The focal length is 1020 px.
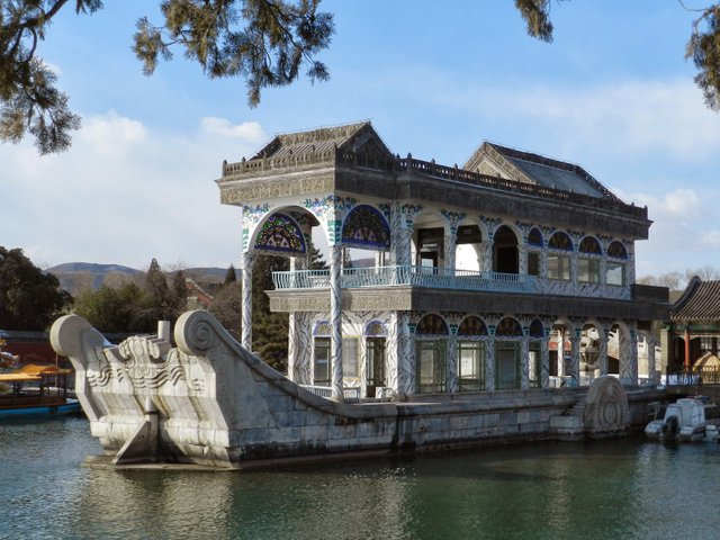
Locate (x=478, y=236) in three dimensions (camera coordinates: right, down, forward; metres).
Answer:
(3.58, -1.00, 30.67)

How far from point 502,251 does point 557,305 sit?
8.27 feet

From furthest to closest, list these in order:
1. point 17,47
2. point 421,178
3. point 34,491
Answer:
point 421,178
point 34,491
point 17,47

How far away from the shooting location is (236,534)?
1585cm

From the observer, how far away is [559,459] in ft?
81.3

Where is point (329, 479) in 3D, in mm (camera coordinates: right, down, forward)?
(-625, 4239, 20562)

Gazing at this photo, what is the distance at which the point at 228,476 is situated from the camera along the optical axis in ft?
67.3

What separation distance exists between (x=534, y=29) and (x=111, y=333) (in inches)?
1660

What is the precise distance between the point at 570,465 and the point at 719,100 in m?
13.7

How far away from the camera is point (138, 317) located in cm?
5241

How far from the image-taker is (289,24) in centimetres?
1249

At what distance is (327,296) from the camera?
1068 inches

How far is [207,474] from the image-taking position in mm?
20859

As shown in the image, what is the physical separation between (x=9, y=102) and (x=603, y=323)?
25.7m

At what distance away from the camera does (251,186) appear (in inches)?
1057

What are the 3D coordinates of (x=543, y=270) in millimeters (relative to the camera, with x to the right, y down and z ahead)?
(5611, 17, 31047)

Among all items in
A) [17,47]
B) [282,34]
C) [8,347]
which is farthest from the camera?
[8,347]

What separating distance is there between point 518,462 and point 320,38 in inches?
562

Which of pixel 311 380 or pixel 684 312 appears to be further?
pixel 684 312

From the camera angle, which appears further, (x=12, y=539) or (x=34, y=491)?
(x=34, y=491)

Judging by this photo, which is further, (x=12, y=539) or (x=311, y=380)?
(x=311, y=380)

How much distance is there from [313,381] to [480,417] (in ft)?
15.9

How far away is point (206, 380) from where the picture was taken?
20.8 metres
